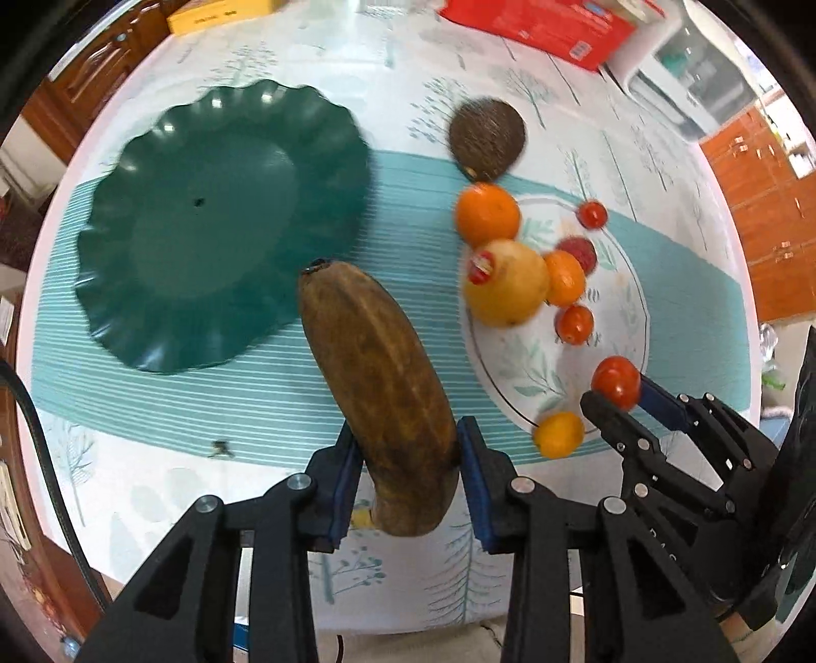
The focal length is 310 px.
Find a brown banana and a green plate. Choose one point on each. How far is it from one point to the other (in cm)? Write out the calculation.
Brown banana: at (372, 360), depth ~ 8.6 cm
Green plate: at (250, 182), depth ~ 17.6 cm
Offset in the image plane ~ 15.2 cm
Depth offset = 17.6 - 8.6 = 9.0 cm
Straight-line distance = sqrt(offset in the image plane**2 + depth offset**2) = sqrt(15.2**2 + 9.0**2) = 17.7 cm
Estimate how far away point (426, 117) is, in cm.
21.7
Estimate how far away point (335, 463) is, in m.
0.09
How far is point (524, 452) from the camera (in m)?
0.19
